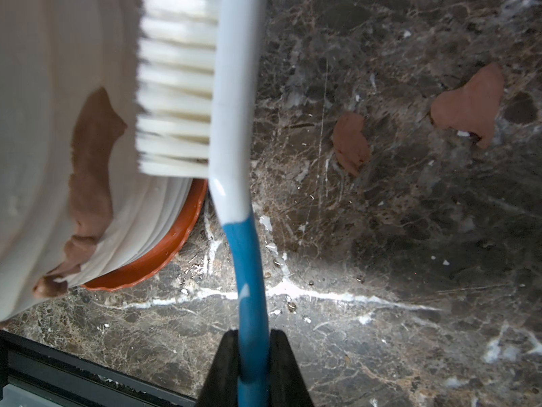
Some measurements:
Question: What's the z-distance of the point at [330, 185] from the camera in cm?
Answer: 17

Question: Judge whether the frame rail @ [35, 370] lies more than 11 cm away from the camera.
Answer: Yes.

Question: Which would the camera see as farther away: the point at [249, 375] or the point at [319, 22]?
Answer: point at [319, 22]

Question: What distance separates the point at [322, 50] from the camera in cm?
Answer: 17

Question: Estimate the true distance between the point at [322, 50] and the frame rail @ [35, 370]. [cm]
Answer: 41

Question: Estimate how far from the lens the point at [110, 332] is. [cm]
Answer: 21

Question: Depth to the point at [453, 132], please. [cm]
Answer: 16

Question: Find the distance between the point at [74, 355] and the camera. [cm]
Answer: 22

